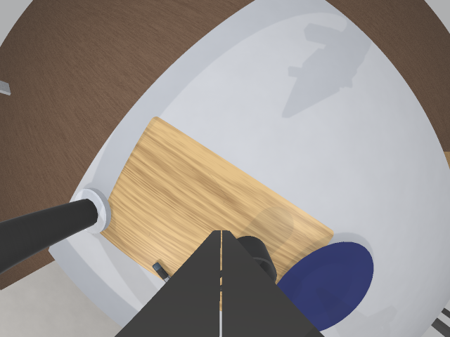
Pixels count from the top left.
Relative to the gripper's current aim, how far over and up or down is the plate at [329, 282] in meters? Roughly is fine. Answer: Move 0.22 meters to the right and 0.21 meters down.
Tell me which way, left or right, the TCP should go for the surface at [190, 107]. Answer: I'm going with left.
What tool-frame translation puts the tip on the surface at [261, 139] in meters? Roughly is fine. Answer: Approximately 0.06 meters to the right, 0.07 meters up and 0.18 meters forward.
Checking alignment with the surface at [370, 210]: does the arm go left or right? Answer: Going by the photo, right.
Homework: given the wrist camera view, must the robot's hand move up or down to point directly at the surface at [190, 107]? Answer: Up, in the image.
